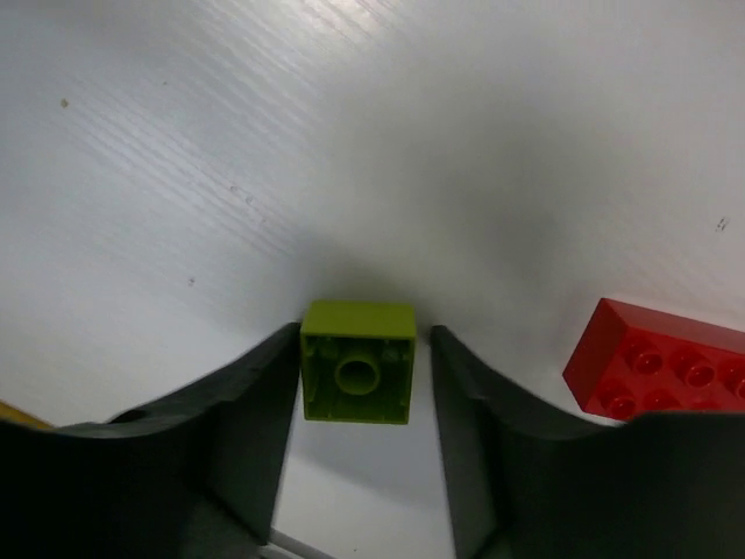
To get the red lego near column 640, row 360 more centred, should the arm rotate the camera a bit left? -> no
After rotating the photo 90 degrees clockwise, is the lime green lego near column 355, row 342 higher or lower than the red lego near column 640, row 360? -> higher
